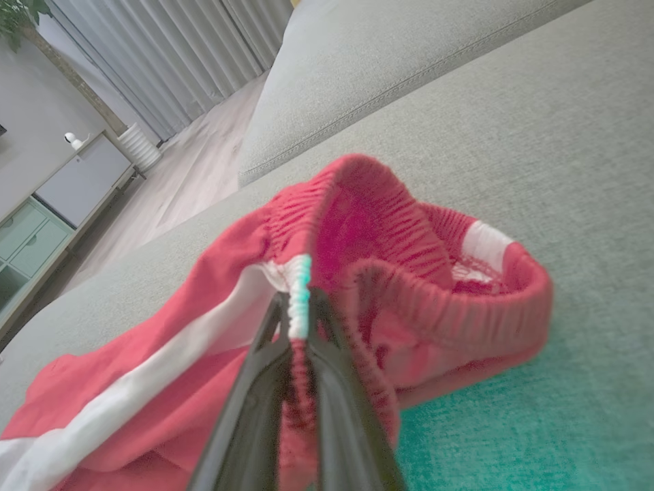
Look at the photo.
Operator: How far is the point at 558,427 from the point at 339,225?
A) 9 cm B) 15 cm
Robot: A
Operator: What's the depth of the point at 597,393 in this frame?
A) 10 cm B) 19 cm C) 40 cm
Robot: A
Operator: Need depth of the point at 455,203 from the camera.
A) 5 cm B) 9 cm C) 17 cm
Robot: C
